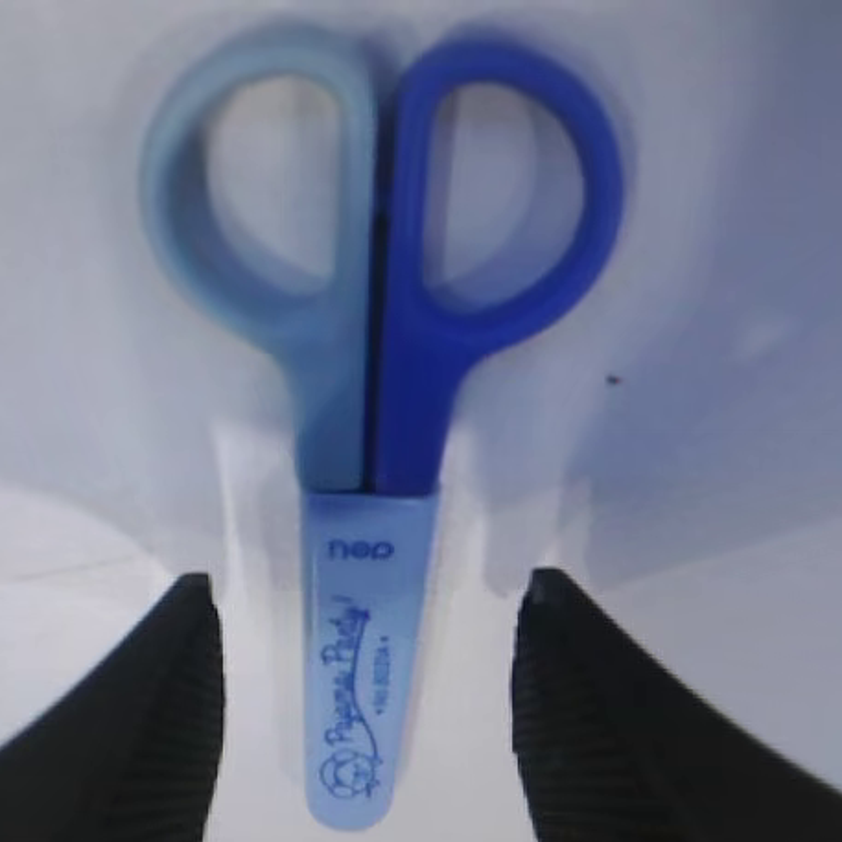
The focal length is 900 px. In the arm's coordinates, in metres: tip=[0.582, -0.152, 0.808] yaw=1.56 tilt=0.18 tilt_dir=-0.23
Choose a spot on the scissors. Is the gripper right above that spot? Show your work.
Scissors: at (374, 363)
Spot straight below the gripper: (363, 581)
Offset right in the picture ≈ 0.002 m
Offset up in the picture ≈ 0.031 m
Picture right, in the arm's axes = (cos(yaw), sin(yaw)) = (cos(1.56), sin(1.56)) = (0.011, 1.000)
Picture up, in the arm's axes = (-sin(yaw), cos(yaw)) = (-1.000, 0.011)
Move = offset right * picture right + offset up * picture up = 0.002 * (0.011, 1.000) + 0.031 * (-1.000, 0.011) = (-0.031, 0.002) m
New position = tip + move = (0.582, -0.152) + (-0.031, 0.002) = (0.551, -0.150) m
Distance to move = sqrt((-0.031)^2 + 0.002^2) = 0.031 m
Lined up (within 0.02 m)? 0.031 >= 0.02, so no
